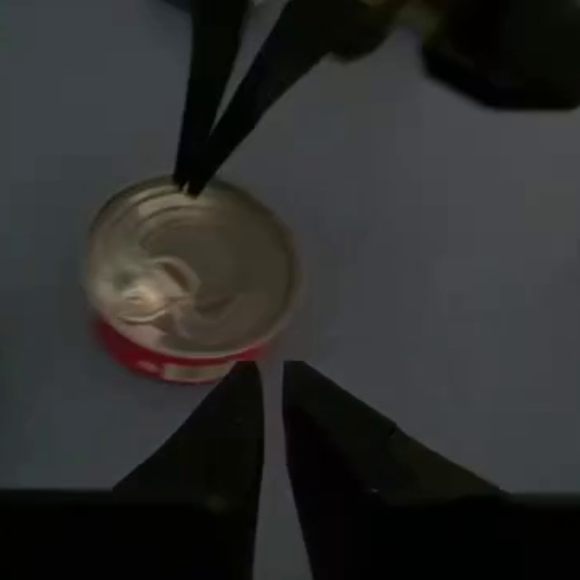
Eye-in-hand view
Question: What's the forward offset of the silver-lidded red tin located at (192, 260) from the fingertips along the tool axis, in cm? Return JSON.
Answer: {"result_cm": 10.0}

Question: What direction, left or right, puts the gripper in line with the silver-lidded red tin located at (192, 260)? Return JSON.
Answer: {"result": "left"}

